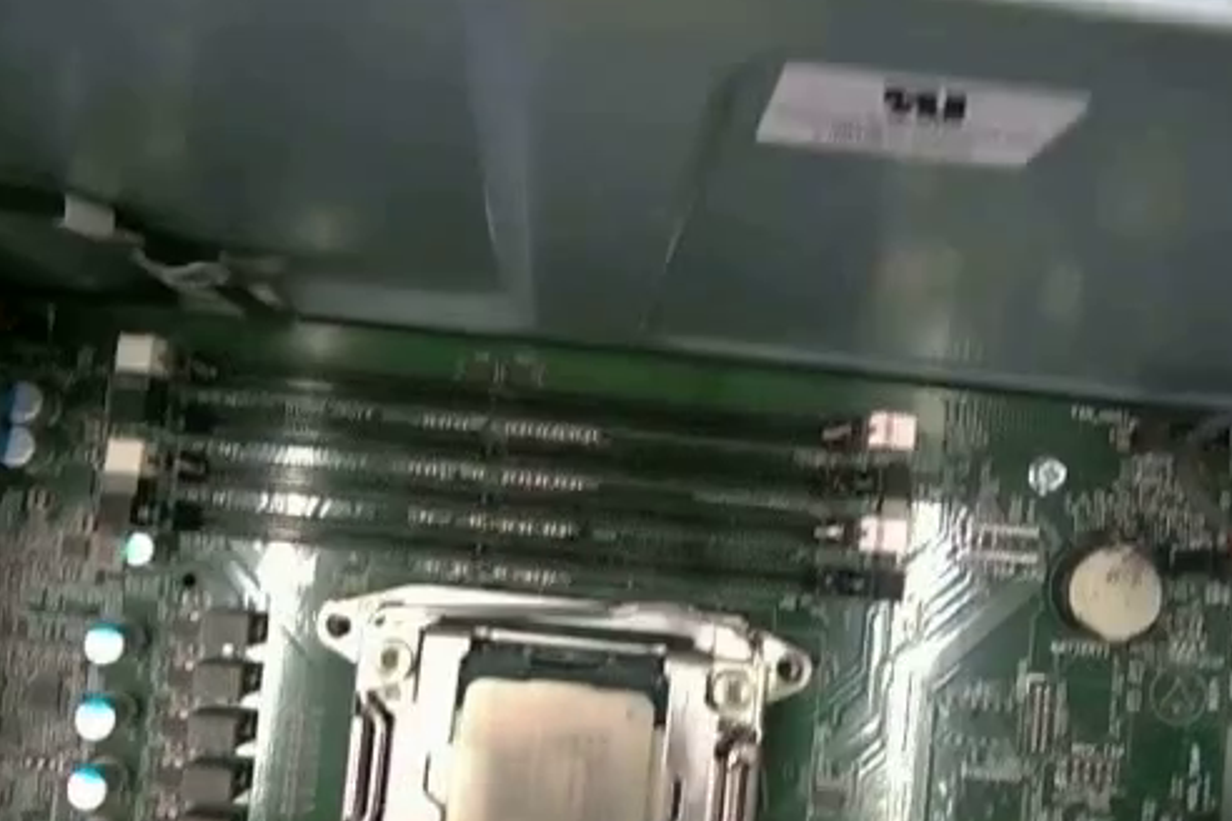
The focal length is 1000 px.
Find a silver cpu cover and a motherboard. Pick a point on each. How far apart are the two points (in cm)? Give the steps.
Silver cpu cover: pixel (532, 729), depth ≈ 19.8 cm
Motherboard: pixel (131, 571), depth ≈ 20.4 cm
Offset across the image ≈ 8.9 cm
Depth offset = 20.4 - 19.8 = 0.6 cm
Straight-line distance = √(offset across the image² + depth offset²) = √(8.9² + 0.6²) = 8.9 cm
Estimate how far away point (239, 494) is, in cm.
20.4
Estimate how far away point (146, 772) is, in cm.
20.2
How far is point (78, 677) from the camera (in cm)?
20.3
